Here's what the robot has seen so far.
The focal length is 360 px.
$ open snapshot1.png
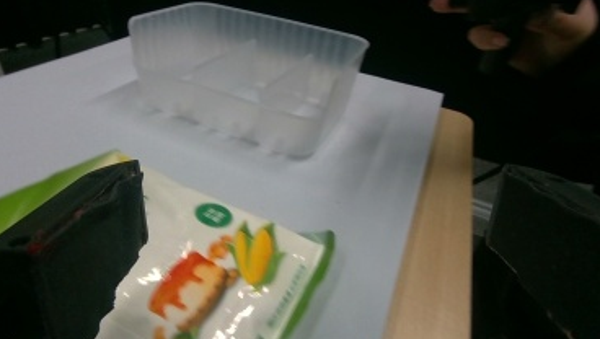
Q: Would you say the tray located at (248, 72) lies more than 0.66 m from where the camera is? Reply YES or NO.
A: NO.
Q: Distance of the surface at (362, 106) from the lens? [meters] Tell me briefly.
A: Estimated at 0.457 m.
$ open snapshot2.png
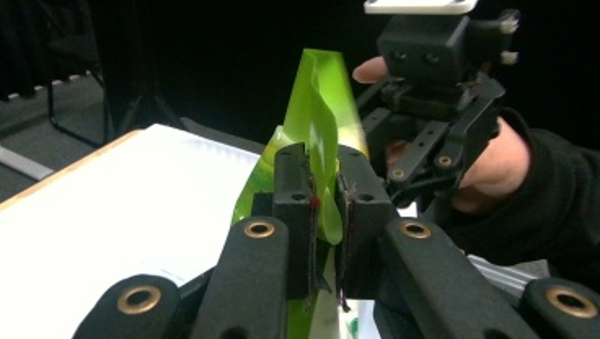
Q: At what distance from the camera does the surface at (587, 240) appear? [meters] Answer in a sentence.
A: It's about 0.313 m away.
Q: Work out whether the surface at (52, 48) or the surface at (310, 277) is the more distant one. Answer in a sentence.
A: The surface at (52, 48) sits farther back.
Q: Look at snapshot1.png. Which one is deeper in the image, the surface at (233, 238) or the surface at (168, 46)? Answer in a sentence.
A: The surface at (168, 46) is further.
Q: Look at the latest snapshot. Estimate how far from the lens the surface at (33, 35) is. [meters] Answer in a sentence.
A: The depth is 1.866 m.
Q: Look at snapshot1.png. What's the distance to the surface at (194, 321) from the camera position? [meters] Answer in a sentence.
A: I'd say 0.176 m.
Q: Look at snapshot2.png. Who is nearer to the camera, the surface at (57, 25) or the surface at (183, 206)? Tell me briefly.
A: The surface at (183, 206).
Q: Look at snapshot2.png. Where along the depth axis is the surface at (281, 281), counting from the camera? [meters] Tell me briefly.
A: About 0.060 m.
